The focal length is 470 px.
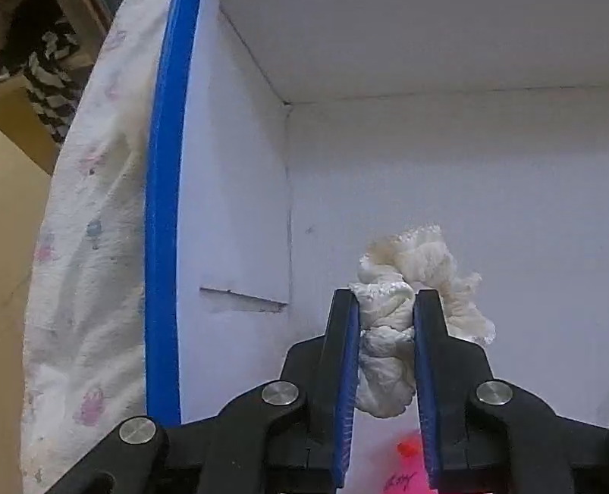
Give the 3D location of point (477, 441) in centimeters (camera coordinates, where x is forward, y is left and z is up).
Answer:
(7.2, -2.8, -3.5)

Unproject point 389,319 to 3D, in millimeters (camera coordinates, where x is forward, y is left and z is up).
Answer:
(121, -22, -19)

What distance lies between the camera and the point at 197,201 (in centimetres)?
14.1

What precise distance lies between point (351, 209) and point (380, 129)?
0.045 meters

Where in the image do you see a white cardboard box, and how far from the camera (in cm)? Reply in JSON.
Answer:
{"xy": [165, 149], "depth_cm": 12.6}

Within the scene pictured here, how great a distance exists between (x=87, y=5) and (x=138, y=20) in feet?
0.347

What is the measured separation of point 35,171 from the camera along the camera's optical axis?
3.654ft

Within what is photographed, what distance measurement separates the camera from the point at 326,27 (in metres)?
0.177

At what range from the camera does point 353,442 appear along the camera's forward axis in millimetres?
210

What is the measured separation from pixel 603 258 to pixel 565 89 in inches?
3.69

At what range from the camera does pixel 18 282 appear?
3.233 ft

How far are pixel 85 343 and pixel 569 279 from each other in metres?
0.276

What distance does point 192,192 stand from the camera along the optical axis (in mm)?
138

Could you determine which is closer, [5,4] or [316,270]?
[316,270]

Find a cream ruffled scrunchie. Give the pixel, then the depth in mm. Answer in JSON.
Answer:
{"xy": [428, 270], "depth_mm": 137}

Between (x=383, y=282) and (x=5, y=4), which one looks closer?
(x=383, y=282)

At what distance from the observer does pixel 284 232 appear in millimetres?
231

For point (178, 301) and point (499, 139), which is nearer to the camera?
point (178, 301)

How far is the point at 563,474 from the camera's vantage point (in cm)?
5.8
